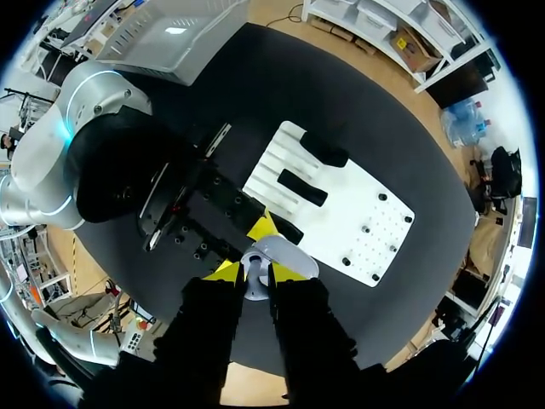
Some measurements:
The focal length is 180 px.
Depth to the surface at x=412, y=158, please.
Options: 42.8 centimetres | 24.8 centimetres | 73.6 centimetres
24.8 centimetres
What's the range from the camera to the surface at x=371, y=218?
Options: 11.8 centimetres | 25.3 centimetres
25.3 centimetres
From the camera, how far is the surface at x=372, y=321?
Options: 14.5 centimetres | 7.8 centimetres | 27.0 centimetres
27.0 centimetres
The surface at x=361, y=311: less than 50 centimetres from camera?
Options: Yes | No
Yes
Estimate depth: the surface at x=143, y=296.
Options: 7.7 centimetres | 28.3 centimetres | 4.0 centimetres | 14.8 centimetres
28.3 centimetres
Checking: how far is the surface at x=395, y=178 from my camera right now?
Options: 15.5 centimetres | 25.3 centimetres
25.3 centimetres
